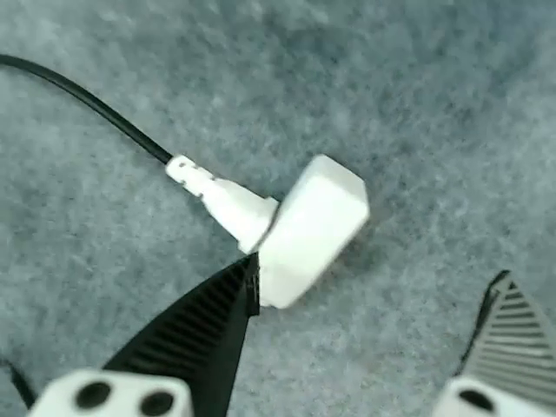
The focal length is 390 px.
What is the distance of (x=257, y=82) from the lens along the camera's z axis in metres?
0.138

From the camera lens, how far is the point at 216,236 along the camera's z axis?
0.160 meters

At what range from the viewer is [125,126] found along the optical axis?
0.474ft

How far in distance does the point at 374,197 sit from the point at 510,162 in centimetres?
4.7

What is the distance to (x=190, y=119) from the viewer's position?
145mm

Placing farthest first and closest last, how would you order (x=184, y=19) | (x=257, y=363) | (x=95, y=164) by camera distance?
(x=257, y=363) > (x=95, y=164) > (x=184, y=19)

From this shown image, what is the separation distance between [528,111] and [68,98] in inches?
6.45

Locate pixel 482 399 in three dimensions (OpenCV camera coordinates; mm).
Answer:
(40, 37, 77)

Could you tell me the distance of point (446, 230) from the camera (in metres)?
0.148

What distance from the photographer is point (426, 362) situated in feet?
0.547

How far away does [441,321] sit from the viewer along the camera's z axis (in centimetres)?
16.0

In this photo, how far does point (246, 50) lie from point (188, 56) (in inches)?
0.81

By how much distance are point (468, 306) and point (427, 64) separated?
0.308ft

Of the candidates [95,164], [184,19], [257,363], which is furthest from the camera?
[257,363]

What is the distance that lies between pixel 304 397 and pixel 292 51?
14.8cm

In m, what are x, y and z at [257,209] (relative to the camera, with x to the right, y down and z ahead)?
(-0.007, 0.000, 0.139)

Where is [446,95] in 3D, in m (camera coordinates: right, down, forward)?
(0.057, -0.038, 0.132)

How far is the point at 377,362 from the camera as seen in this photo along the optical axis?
0.558 feet

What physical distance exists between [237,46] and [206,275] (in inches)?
3.59

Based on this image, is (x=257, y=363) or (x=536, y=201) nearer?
(x=536, y=201)

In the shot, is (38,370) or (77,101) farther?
(38,370)

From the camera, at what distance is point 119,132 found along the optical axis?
15.0 centimetres

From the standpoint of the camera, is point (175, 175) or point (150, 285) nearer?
point (175, 175)
